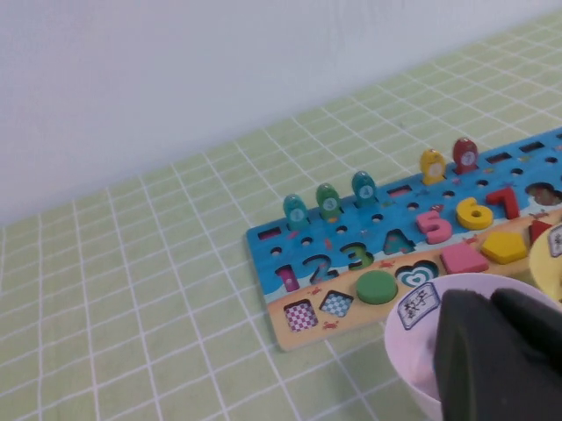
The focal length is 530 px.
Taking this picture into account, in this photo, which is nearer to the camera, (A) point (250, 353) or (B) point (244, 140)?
(A) point (250, 353)

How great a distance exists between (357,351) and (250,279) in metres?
0.145

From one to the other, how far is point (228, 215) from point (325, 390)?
0.284 metres

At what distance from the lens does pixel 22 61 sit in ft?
2.157

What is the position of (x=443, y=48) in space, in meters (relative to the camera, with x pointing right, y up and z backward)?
(0.263, 0.275, -0.883)

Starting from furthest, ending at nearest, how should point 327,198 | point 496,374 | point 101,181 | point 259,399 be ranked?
point 101,181 → point 327,198 → point 259,399 → point 496,374

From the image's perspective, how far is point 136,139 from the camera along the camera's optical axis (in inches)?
29.93

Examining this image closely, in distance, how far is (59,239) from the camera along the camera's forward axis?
2.235 ft

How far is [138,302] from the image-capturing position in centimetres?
54.2

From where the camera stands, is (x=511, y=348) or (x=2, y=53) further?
(x=2, y=53)

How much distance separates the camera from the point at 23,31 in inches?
25.24

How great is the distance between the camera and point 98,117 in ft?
2.381

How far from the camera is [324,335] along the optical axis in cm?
44.3

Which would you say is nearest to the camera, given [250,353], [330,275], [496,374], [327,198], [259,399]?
[496,374]

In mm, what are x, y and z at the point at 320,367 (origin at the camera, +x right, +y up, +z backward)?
(30, -121, -423)

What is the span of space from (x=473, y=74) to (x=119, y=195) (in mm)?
546

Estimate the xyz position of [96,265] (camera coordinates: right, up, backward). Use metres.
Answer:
(-0.213, -0.057, -0.614)

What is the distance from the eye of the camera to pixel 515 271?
0.455 m

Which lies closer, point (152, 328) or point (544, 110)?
point (152, 328)

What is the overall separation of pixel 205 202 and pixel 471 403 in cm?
61.9

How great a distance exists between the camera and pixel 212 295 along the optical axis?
52.5cm

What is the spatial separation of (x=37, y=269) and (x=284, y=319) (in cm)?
33.7

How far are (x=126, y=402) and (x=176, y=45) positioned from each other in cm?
47.1
